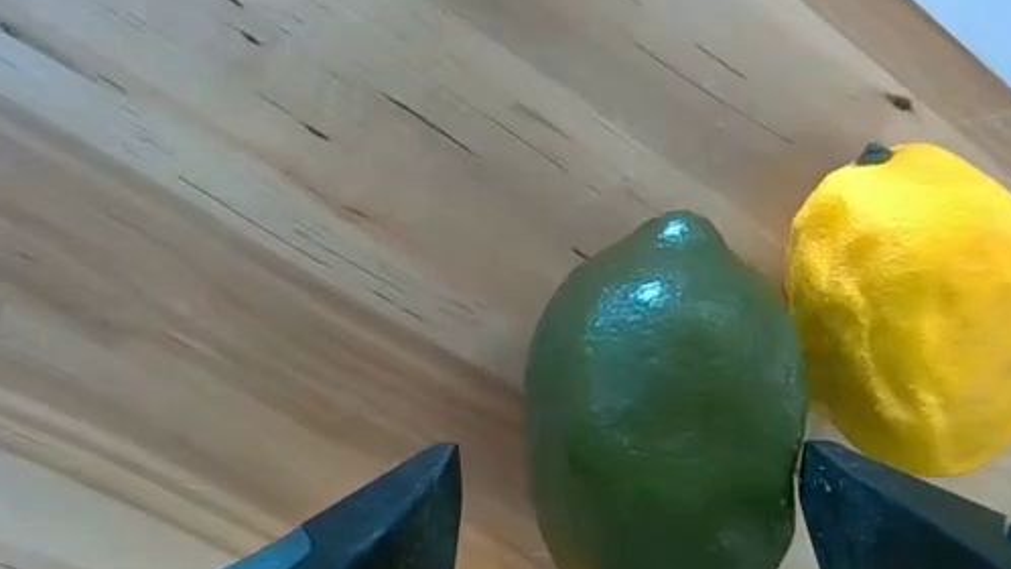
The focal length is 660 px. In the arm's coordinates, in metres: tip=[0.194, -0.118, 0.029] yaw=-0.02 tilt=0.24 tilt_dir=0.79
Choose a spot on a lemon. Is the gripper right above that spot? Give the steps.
Lemon: pixel (924, 309)
Spot straight below the gripper: (646, 470)
Error right in the image ≈ 0.048 m
Error up in the image ≈ 0.026 m
Image right, in the arm's axes = (cos(yaw), sin(yaw)) = (cos(-0.02), sin(-0.02)) = (1.000, -0.020)
Image up, in the arm's axes = (-sin(yaw), cos(yaw)) = (0.020, 1.000)
Move = error right × image right + error up × image up = 0.048 × (1.000, -0.020) + 0.026 × (0.020, 1.000) = (0.049, 0.025) m
New position = tip + move = (0.194, -0.118) + (0.049, 0.025) = (0.243, -0.093) m
Length of the move = √(0.049² + 0.025²) = 0.055 m
Lined up (within 0.02 m)? 0.055 ≥ 0.02, so no
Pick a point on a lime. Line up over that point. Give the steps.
Lime: pixel (668, 421)
Spot straight below the gripper: (646, 470)
Error right in the image ≈ 0.002 m
Error up in the image ≈ 0.009 m
Image right, in the arm's axes = (cos(yaw), sin(yaw)) = (cos(-0.02), sin(-0.02)) = (1.000, -0.020)
Image up, in the arm's axes = (-sin(yaw), cos(yaw)) = (0.020, 1.000)
Move = error right × image right + error up × image up = 0.002 × (1.000, -0.020) + 0.009 × (0.020, 1.000) = (0.002, 0.009) m
New position = tip + move = (0.194, -0.118) + (0.002, 0.009) = (0.196, -0.109) m
Length of the move = √(0.002² + 0.009²) = 0.009 m
Lined up to begin with (within 0.02 m)? 0.009 < 0.02, so yes
